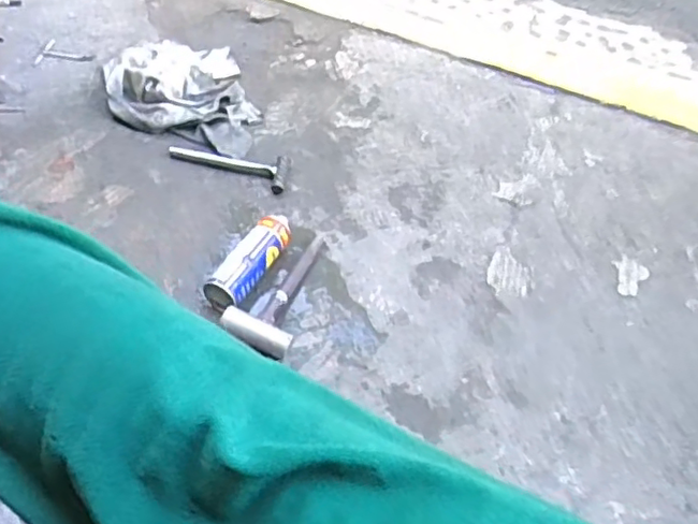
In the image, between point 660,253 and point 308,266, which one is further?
point 660,253

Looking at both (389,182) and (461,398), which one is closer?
(461,398)

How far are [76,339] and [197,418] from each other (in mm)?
53

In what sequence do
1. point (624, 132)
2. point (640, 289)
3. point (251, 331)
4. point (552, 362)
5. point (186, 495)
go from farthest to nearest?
point (624, 132) > point (640, 289) > point (552, 362) > point (251, 331) > point (186, 495)

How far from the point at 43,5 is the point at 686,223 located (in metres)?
1.658

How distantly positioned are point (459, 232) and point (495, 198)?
0.489ft

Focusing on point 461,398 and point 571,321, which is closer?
point 461,398

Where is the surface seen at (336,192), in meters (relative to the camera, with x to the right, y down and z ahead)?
(-0.028, -0.144, 1.356)

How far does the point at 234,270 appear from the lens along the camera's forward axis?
109.6cm

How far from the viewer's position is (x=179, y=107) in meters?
1.398

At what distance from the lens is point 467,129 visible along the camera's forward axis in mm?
1559

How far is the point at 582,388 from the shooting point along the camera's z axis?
113.5 centimetres

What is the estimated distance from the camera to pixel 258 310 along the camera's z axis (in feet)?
3.591

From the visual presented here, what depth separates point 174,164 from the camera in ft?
4.320

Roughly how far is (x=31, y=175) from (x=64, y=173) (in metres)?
0.065

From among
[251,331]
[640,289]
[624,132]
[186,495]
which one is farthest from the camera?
[624,132]

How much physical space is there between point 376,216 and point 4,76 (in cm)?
91.3

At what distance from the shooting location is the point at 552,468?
1.031m

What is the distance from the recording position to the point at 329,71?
1.661 metres

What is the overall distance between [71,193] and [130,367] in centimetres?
111.2

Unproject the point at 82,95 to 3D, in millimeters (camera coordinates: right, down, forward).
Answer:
(-608, -380, 1427)

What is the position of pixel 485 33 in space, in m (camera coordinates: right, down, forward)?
(0.417, -0.703, 2.025)

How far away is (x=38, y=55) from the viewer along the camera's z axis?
150.7 centimetres
